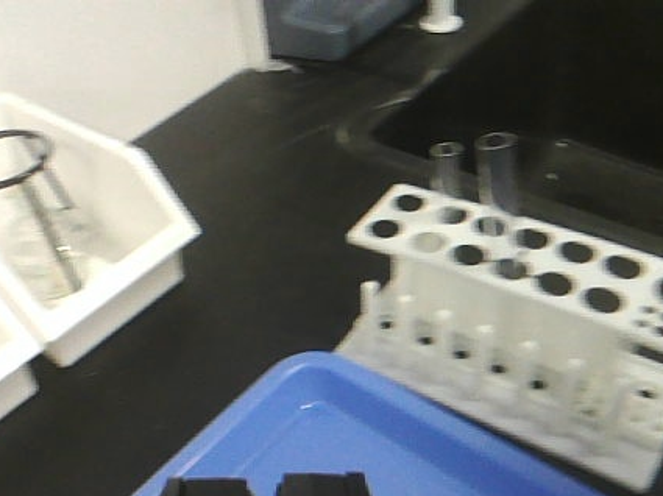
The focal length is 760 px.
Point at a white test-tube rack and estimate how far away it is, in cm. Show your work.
Position in the image: (532, 351)
Edges: (475, 417), (558, 227)
Apparent size = sqrt((558 - 475)**2 + (417 - 227)**2) = 207 px
Actual size ~ 13.5 cm
Depth = focal length * actual size / apparent size = 760 * 13.5 / 207 = 49.6 cm
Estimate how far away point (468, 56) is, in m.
0.883
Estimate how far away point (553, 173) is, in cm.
104.9
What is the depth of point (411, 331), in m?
0.522
